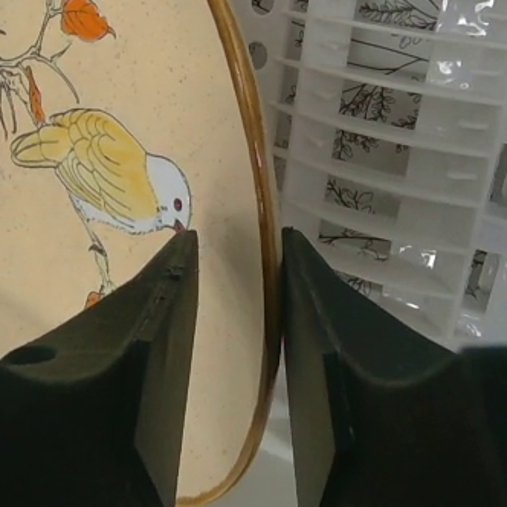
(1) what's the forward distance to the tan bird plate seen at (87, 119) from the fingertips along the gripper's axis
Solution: 4.5 cm.
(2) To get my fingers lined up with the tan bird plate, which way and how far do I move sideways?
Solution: Left: 4.6 cm.
